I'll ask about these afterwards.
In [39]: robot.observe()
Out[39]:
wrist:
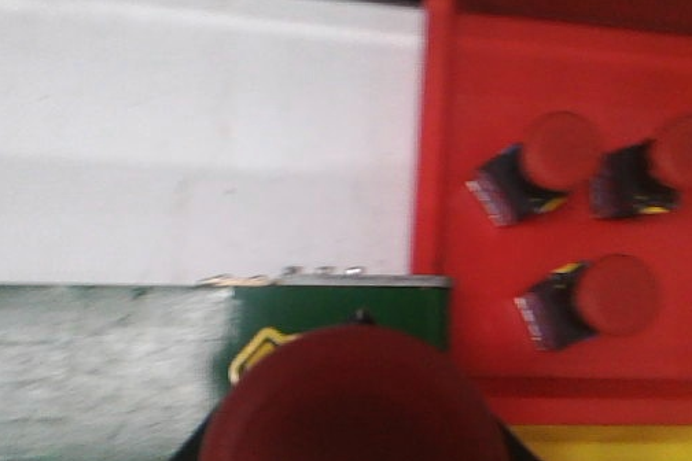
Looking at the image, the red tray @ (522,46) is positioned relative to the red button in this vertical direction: up.
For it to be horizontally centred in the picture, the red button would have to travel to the left.
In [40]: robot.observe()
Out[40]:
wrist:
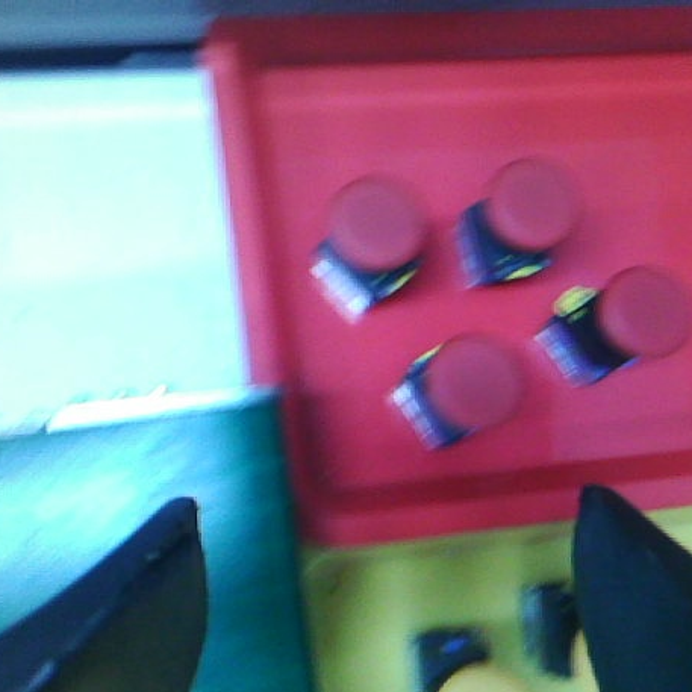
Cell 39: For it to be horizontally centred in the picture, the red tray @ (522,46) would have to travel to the left.
